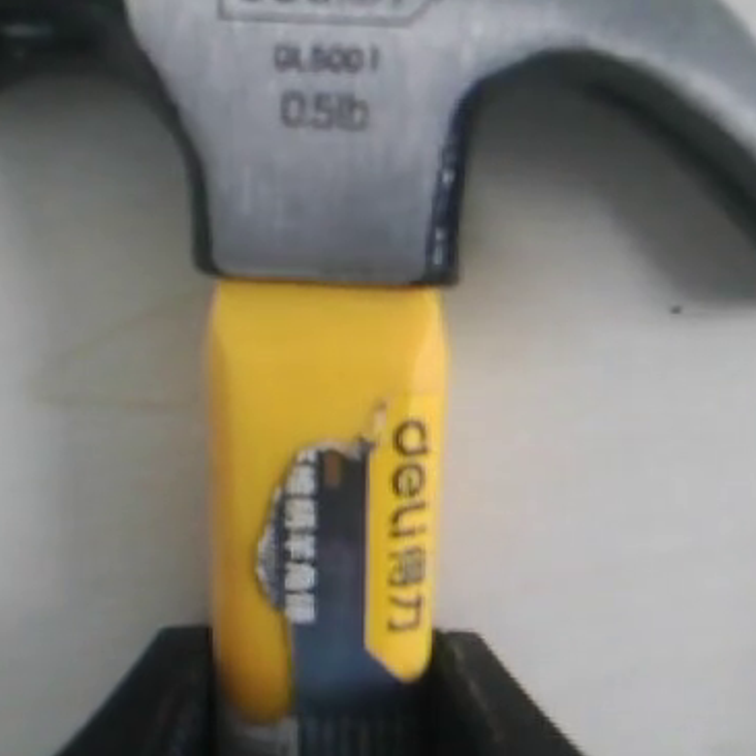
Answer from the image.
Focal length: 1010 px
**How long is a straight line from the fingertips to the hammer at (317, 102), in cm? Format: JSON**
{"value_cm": 6.9}

